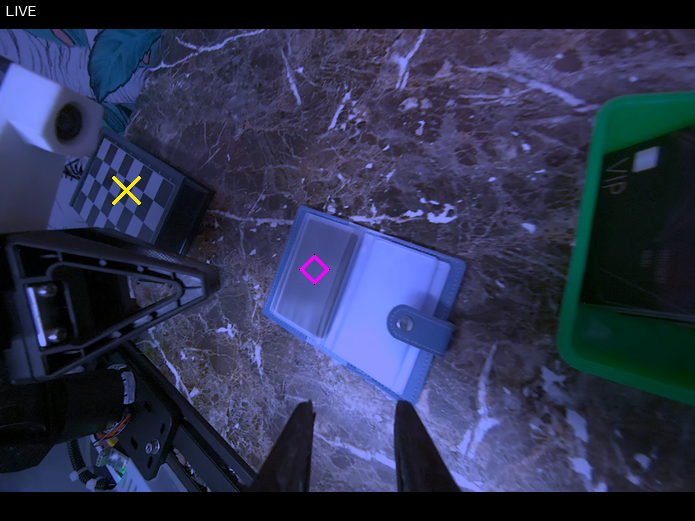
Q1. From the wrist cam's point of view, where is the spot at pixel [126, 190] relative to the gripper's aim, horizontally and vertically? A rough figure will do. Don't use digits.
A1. Left by two hundred eighty-nine millimetres, then up by seven millimetres.

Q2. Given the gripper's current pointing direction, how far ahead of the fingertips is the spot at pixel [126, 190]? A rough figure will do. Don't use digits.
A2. Two hundred ninety-six millimetres.

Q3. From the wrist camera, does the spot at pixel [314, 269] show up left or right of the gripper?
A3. Left.

